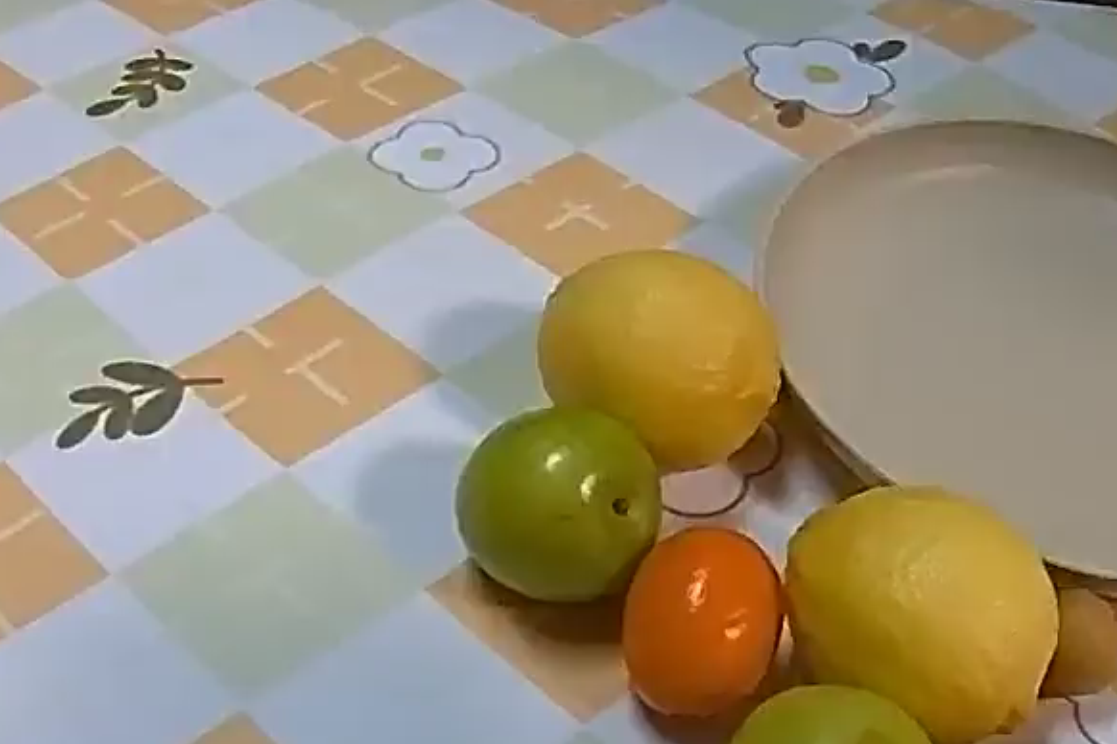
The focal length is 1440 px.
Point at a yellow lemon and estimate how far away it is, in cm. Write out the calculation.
Location: (661, 344)
Opposite edges: (558, 286), (767, 415)
Span in pixels = √((767 − 558)² + (415 − 286)²) = 246 px
Actual span ≈ 6.1 cm
Distance = focal length × actual span / span in pixels = 1440 × 6.1 / 246 = 35.7 cm
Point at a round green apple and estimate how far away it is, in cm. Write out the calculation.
Location: (555, 499)
Opposite edges: (455, 505), (659, 505)
Span in pixels = 659 − 455 = 204 px
Actual span ≈ 4.7 cm
Distance = focal length × actual span / span in pixels = 1440 × 4.7 / 204 = 33.2 cm
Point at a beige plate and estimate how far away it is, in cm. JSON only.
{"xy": [1023, 319], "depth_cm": 39.8}
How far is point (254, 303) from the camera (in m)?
0.431
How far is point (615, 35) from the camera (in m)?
0.530
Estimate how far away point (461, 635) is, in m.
0.343
